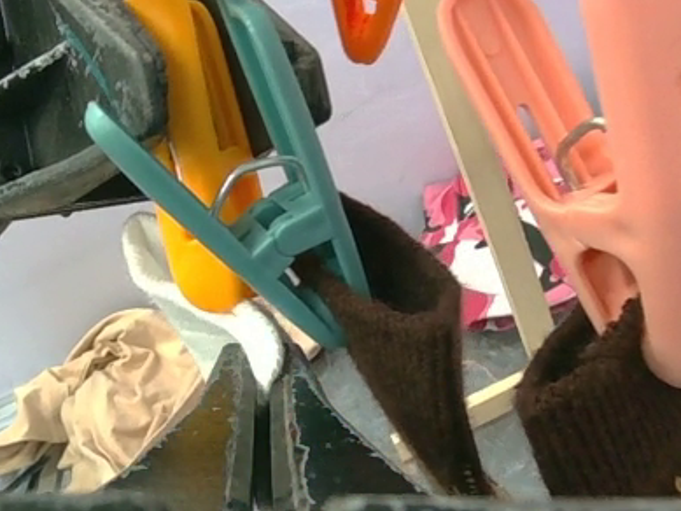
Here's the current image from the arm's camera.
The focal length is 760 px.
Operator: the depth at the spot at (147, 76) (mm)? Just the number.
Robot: 114
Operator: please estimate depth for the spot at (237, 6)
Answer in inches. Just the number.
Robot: 4.5
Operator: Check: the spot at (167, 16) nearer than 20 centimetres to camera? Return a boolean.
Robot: True
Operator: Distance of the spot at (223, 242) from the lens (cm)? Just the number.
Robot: 12.0
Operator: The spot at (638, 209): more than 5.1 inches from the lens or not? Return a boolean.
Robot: False
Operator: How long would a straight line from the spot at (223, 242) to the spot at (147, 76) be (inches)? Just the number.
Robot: 1.1
